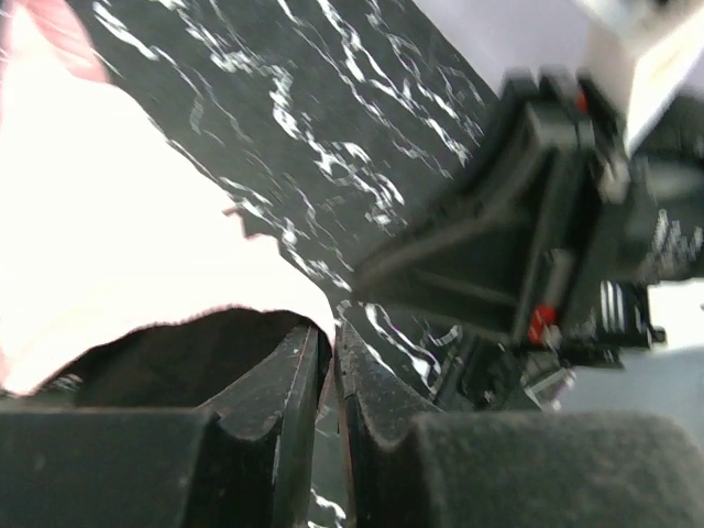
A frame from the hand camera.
The 3D distance between the pink fabric at (116, 254) and pixel (108, 272) comes to 1 cm.
In the comparison between pixel (204, 50) and pixel (520, 90), the closer to the camera is pixel (520, 90).
Compared with pixel (383, 295), pixel (228, 189) is farther from the lens by 16 cm.
Pixel (520, 90) and pixel (375, 222) sit about 28 cm from each other.
The camera is separated from the pink fabric at (116, 254) by 23 cm.
Pixel (394, 75) has a depth from the camera of 51 cm.
Of the pair pixel (108, 272) and pixel (375, 222), the one farther out is pixel (375, 222).
A straight line from pixel (228, 189) to pixel (383, 295) would be 21 cm long.
